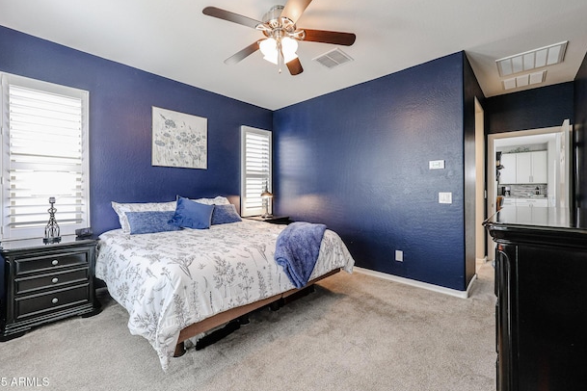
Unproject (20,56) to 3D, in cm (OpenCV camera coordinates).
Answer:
(-275, -140, 254)

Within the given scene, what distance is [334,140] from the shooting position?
13.6 feet

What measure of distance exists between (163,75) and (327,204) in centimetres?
307

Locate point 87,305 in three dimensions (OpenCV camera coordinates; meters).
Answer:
(-1.97, 1.05, 2.43)

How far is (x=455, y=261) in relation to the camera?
2980mm

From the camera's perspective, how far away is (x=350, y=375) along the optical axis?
66.3 inches

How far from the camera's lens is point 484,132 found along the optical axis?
4.23 m

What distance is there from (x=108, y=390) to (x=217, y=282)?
0.84 meters

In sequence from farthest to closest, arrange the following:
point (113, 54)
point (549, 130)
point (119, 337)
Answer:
point (549, 130)
point (113, 54)
point (119, 337)

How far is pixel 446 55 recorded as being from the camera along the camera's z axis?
9.87ft

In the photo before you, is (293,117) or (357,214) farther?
(293,117)

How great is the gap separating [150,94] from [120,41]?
0.82 meters

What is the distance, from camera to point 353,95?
391 cm

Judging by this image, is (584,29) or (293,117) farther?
(293,117)

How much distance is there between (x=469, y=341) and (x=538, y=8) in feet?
9.21

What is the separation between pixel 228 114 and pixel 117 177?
2.02 m

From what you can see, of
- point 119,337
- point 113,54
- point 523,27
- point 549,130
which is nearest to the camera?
point 119,337

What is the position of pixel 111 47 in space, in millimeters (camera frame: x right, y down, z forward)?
(-2022, -1640, 2816)

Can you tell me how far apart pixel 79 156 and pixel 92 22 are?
138cm

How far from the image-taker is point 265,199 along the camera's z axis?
496cm

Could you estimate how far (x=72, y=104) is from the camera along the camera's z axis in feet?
9.32

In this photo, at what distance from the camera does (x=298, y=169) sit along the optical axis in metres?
4.70

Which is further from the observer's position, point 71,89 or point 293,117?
point 293,117
